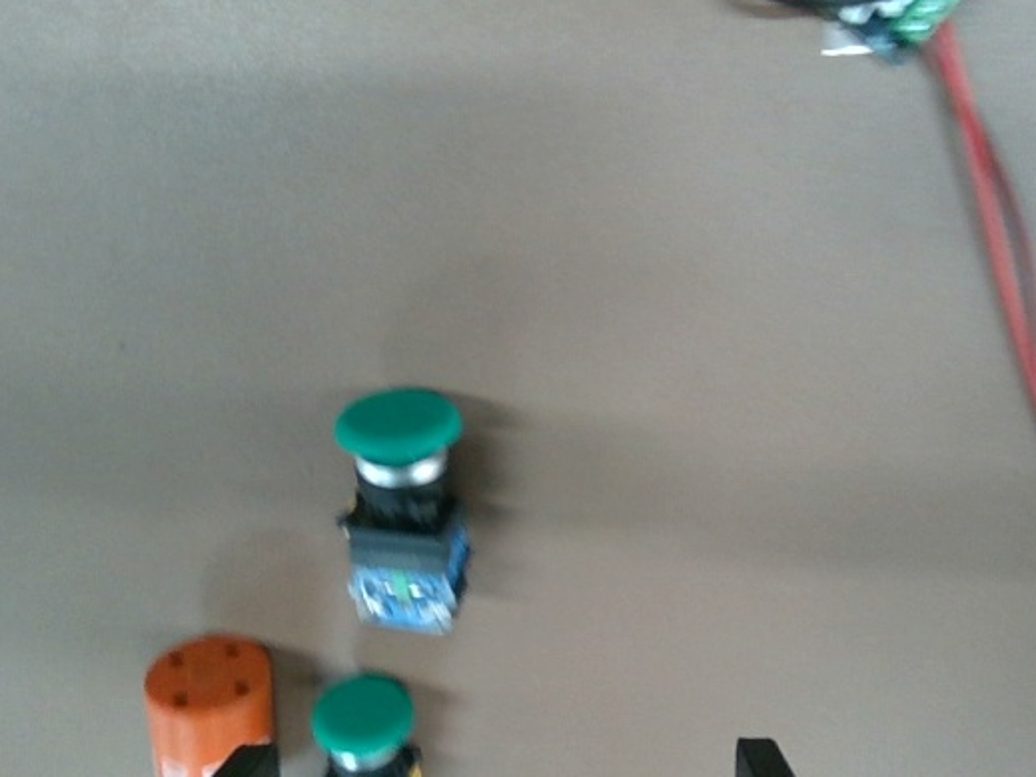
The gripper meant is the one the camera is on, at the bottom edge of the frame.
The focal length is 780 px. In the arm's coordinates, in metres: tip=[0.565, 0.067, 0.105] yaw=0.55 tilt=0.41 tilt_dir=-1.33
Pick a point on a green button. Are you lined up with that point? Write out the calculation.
Green button: pixel (392, 428)
Spot straight below the gripper: (574, 490)
Gap right in the image ~ -0.054 m
Gap up in the image ~ 0.032 m
Image right, in the arm's axes = (cos(yaw), sin(yaw)) = (cos(0.55), sin(0.55)) = (0.853, 0.523)
Image up, in the arm's axes = (-sin(yaw), cos(yaw)) = (-0.523, 0.853)
Move = gap right * image right + gap up * image up = -0.054 * (0.853, 0.523) + 0.032 * (-0.523, 0.853) = (-0.063, -0.001) m
Target = tip + move = (0.565, 0.067) + (-0.063, -0.001) = (0.502, 0.066) m
Length of the move = sqrt((-0.063)**2 + (-0.001)**2) = 0.063 m
Lined up (within 0.02 m)? 0.063 >= 0.02, so no
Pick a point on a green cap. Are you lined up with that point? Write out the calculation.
Green cap: pixel (362, 718)
Spot straight below the gripper: (574, 490)
Gap right in the image ~ -0.083 m
Gap up in the image ~ -0.093 m
Image right, in the arm's axes = (cos(yaw), sin(yaw)) = (cos(0.55), sin(0.55)) = (0.853, 0.523)
Image up, in the arm's axes = (-sin(yaw), cos(yaw)) = (-0.523, 0.853)
Move = gap right * image right + gap up * image up = -0.083 * (0.853, 0.523) + (-0.093) * (-0.523, 0.853) = (-0.022, -0.123) m
Target = tip + move = (0.565, 0.067) + (-0.022, -0.123) = (0.543, -0.056) m
Length of the move = sqrt((-0.022)**2 + (-0.123)**2) = 0.125 m
Lined up (within 0.02 m)? 0.125 >= 0.02, so no
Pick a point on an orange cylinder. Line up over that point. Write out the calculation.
Orange cylinder: pixel (206, 688)
Spot straight below the gripper: (574, 490)
Gap right in the image ~ -0.139 m
Gap up in the image ~ -0.076 m
Image right, in the arm's axes = (cos(yaw), sin(yaw)) = (cos(0.55), sin(0.55)) = (0.853, 0.523)
Image up, in the arm's axes = (-sin(yaw), cos(yaw)) = (-0.523, 0.853)
Move = gap right * image right + gap up * image up = -0.139 * (0.853, 0.523) + (-0.076) * (-0.523, 0.853) = (-0.079, -0.138) m
Target = tip + move = (0.565, 0.067) + (-0.079, -0.138) = (0.486, -0.071) m
Length of the move = sqrt((-0.079)**2 + (-0.138)**2) = 0.159 m
Lined up before the move (within 0.02 m)? 0.159 >= 0.02, so no
